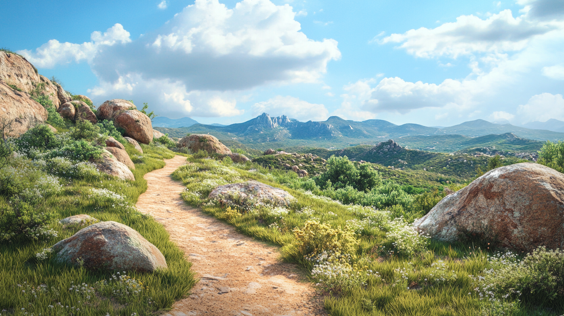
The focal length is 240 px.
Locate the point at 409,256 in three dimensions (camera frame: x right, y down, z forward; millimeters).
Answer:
(2952, 2282, 5611)

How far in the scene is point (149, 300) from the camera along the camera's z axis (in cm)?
351

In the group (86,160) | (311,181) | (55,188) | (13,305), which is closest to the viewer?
(13,305)

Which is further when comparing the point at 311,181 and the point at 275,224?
the point at 311,181

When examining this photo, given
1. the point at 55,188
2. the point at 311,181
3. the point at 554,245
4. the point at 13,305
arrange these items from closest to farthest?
the point at 13,305 < the point at 554,245 < the point at 55,188 < the point at 311,181

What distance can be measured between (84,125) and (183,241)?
13.4 meters

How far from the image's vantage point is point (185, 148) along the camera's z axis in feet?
94.3

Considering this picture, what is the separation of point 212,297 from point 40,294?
2312mm

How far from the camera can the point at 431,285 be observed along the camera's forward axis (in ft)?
14.5

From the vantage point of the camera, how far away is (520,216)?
223 inches

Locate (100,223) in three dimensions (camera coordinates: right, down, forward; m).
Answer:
(-3.58, 1.29, 4.76)

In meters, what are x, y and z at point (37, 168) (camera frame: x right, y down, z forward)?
(-9.32, 0.40, 9.21)

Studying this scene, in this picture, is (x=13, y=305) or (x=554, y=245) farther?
(x=554, y=245)

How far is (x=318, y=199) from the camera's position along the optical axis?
12365 mm

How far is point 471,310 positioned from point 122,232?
19.4 ft

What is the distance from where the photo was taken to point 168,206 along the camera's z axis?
953 cm

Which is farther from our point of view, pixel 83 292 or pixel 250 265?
pixel 250 265

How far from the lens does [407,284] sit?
4.58 metres

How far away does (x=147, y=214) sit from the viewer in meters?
7.50

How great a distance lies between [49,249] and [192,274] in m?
2.51

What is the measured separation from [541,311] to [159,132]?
41.3 meters

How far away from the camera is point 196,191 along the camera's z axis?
11241mm

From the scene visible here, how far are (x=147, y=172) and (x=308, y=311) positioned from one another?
1461cm
